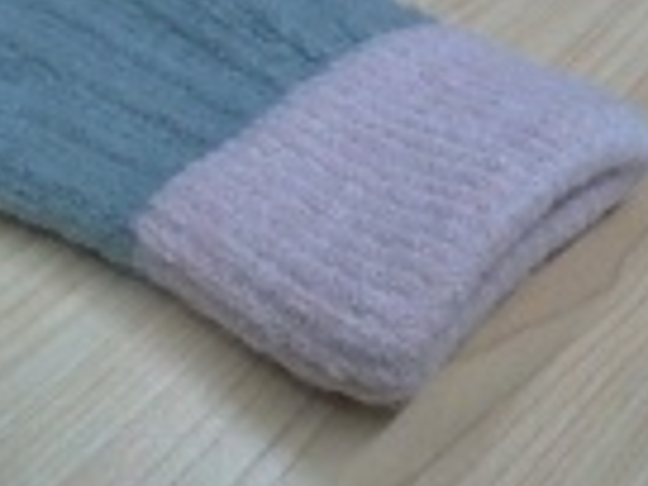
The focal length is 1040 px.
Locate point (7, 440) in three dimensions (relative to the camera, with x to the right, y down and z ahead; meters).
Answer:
(-0.046, 0.028, 0.150)

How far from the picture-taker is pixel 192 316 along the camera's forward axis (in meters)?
0.17

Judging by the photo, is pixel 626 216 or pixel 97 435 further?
pixel 626 216

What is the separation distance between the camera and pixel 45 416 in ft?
0.50

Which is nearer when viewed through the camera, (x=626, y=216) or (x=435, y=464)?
(x=435, y=464)

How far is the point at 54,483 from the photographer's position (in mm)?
145

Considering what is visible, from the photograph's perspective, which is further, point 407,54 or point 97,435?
point 407,54

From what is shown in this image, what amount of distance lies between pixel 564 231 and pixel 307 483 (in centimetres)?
6.0

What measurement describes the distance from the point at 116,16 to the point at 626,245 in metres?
0.11

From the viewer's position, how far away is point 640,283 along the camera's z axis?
0.578ft

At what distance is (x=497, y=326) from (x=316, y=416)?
0.03 m

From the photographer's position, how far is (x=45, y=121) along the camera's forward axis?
0.612ft

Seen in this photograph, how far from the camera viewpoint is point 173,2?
0.21 meters

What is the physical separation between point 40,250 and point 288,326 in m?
0.05

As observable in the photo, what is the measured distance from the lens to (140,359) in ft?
0.53

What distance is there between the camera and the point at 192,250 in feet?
0.54

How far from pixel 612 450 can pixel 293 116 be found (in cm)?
7.4

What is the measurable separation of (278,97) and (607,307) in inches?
2.65

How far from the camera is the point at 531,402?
15.8 centimetres

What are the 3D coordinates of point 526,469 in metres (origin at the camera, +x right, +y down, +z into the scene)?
(0.028, 0.031, 0.150)

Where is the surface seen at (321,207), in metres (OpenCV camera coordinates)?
(-0.001, -0.006, 0.164)
